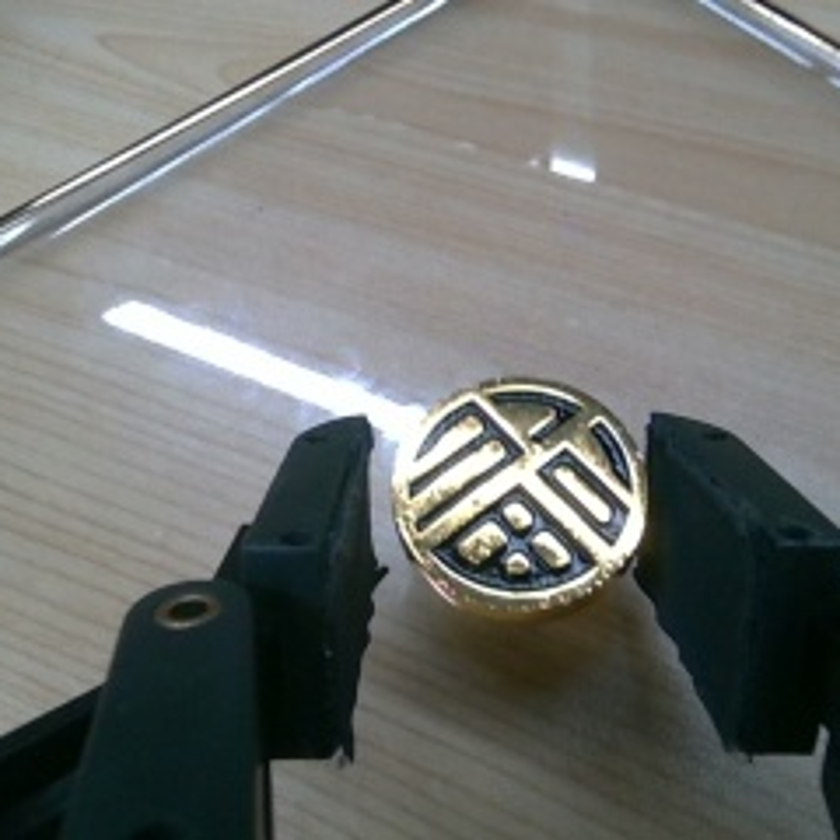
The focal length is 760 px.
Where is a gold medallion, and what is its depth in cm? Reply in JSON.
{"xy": [519, 470], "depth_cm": 9.0}
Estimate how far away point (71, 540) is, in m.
0.132
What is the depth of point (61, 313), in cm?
15.7
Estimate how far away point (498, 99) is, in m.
0.176
